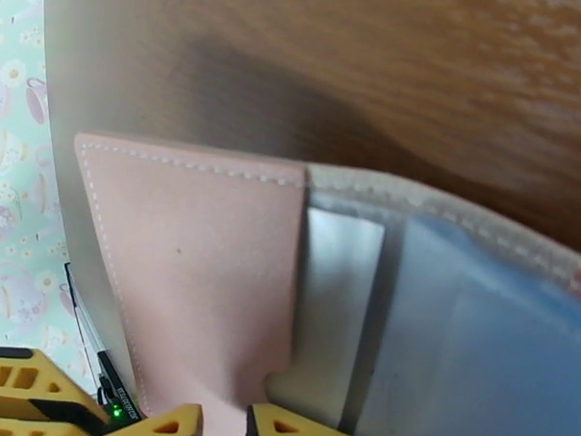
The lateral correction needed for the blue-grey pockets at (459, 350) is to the right.
